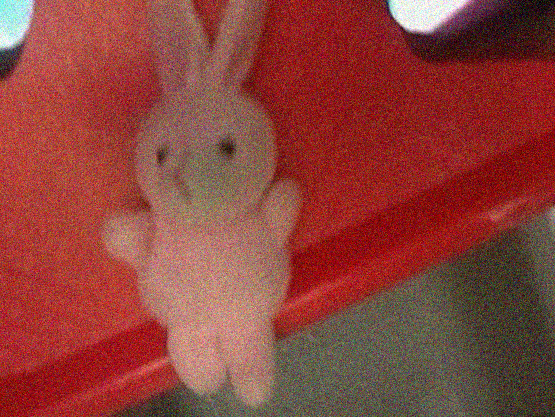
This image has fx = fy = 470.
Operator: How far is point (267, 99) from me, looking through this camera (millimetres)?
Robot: It's roughly 158 mm from the lens.
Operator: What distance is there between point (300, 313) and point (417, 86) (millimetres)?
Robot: Close to 87 mm.
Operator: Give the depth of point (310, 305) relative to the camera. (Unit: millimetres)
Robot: The depth is 158 mm.
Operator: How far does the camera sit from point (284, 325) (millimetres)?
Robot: Somewhere near 158 mm.
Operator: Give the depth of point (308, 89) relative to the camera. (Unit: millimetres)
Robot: Maybe 159 mm.
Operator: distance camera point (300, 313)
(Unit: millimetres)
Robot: Close to 158 mm.
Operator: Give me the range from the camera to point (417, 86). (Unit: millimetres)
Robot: Maybe 164 mm.
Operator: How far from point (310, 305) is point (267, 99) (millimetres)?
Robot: 71 mm or so.
